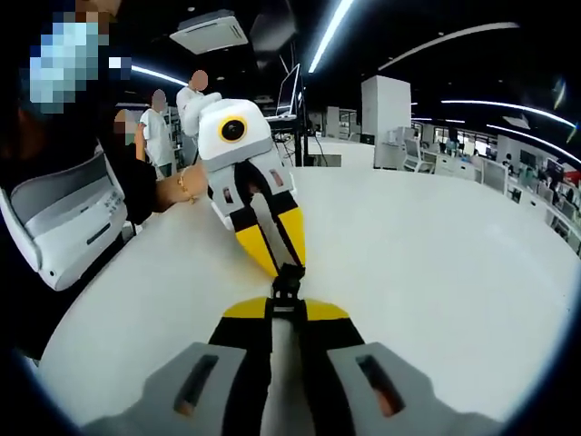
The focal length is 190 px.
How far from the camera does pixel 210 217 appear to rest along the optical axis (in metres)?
0.29

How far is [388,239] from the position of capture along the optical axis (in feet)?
0.72

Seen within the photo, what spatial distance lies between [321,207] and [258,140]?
185 millimetres

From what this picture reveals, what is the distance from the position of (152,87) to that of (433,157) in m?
5.84

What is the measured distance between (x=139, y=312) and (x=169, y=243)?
0.12 meters

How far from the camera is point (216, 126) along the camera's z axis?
14.2cm

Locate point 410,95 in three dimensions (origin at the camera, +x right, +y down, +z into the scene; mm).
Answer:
(3005, -3049, 3380)

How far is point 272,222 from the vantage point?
26.8 centimetres

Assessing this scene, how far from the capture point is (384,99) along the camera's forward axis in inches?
138.82

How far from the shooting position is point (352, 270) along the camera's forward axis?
173 millimetres

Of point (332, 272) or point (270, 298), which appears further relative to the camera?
point (332, 272)

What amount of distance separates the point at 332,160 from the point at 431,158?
1912mm

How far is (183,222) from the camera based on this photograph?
27.2 cm

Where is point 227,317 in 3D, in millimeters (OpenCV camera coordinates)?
(-33, 52, 87)

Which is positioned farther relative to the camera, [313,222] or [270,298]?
[313,222]

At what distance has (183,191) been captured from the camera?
339 millimetres

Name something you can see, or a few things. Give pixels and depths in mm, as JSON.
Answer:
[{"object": "buckle", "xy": [288, 283], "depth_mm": 143}]

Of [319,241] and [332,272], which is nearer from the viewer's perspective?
[332,272]
